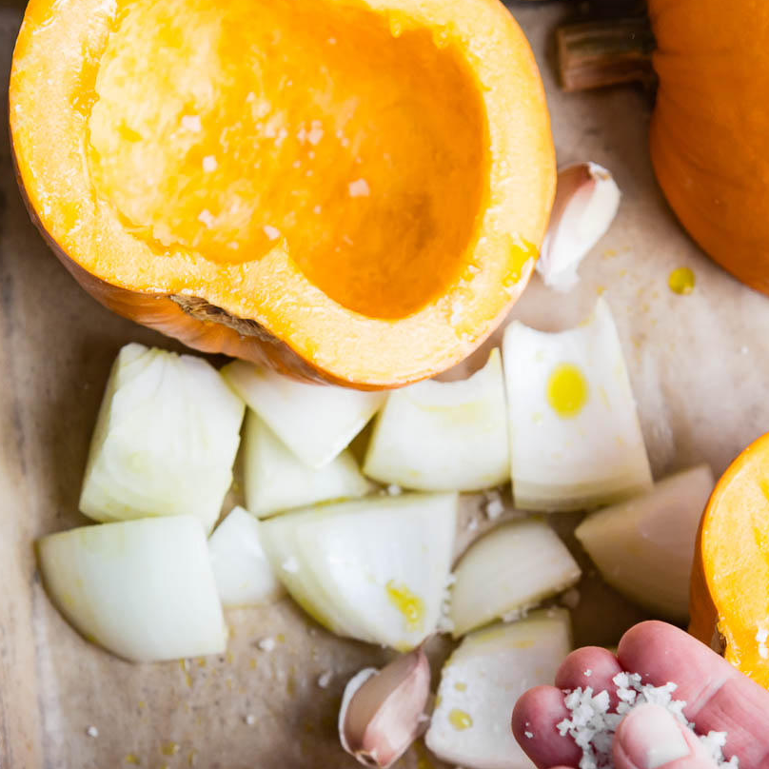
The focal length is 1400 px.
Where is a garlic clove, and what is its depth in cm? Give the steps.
Position in the image: (577, 221)
Edges: (551, 288), (597, 162)
Span in the image = √((597 − 551)² + (288 − 162)²) = 134 px
True span ≈ 3.7 cm
Depth = focal length × true span / span in the image = 1400 × 3.7 / 134 = 38.7 cm
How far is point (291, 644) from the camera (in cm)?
38.7
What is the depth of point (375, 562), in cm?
37.8
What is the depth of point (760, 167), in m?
0.350
